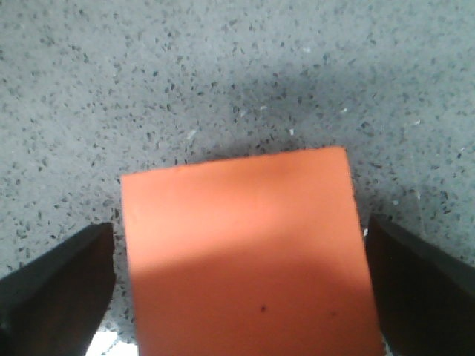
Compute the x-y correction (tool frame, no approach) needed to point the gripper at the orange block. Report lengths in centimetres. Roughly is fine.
Aiming the tool tip at the orange block without moving forward requires 0 centimetres to the right and 2 centimetres up.
